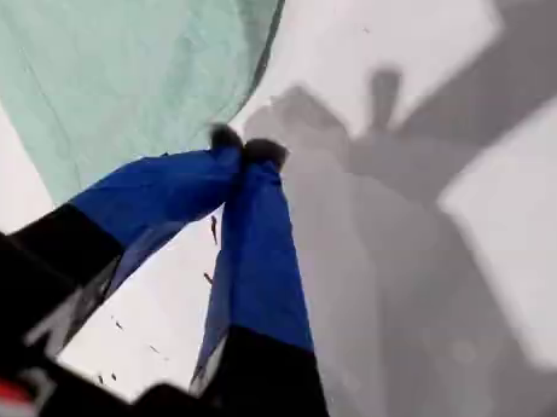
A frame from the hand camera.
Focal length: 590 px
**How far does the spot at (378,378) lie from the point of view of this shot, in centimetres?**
Estimated at 19.0 cm.

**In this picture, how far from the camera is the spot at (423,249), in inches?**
6.6 in from the camera.

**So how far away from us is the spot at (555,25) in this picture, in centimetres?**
13.1 cm, roughly.

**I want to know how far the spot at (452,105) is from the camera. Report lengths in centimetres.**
I'd estimate 14.9 cm.

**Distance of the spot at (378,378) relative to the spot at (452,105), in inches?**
Around 3.5 in, point to point.

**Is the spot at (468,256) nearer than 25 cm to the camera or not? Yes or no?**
yes

